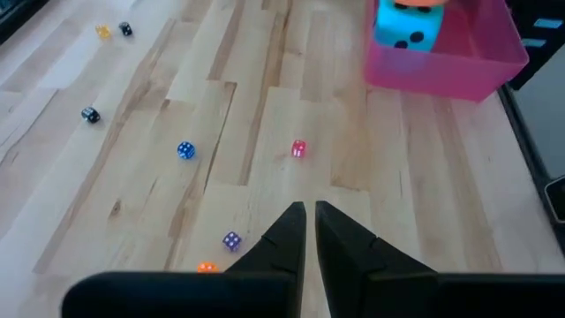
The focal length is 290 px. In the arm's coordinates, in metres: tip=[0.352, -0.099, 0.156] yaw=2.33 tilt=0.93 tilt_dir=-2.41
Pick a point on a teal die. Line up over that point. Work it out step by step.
Teal die: at (406, 28)
Where the gripper would land: (289, 288)
Offset right in the image: about 0.146 m
Offset up in the image: about 0.295 m
Image right, in the arm's axes = (cos(yaw), sin(yaw)) = (cos(2.33), sin(2.33)) = (-0.688, 0.725)
Image up, in the arm's axes = (-sin(yaw), cos(yaw)) = (-0.725, -0.688)
Move = offset right * image right + offset up * image up = 0.146 * (-0.688, 0.725) + 0.295 * (-0.725, -0.688) = (-0.314, -0.097) m
New position = tip + move = (0.352, -0.099) + (-0.314, -0.097) = (0.038, -0.196) m
Length of the move = sqrt((-0.314)^2 + (-0.097)^2) = 0.329 m
Already lined up (within 0.02 m)? 0.329 >= 0.02, so no
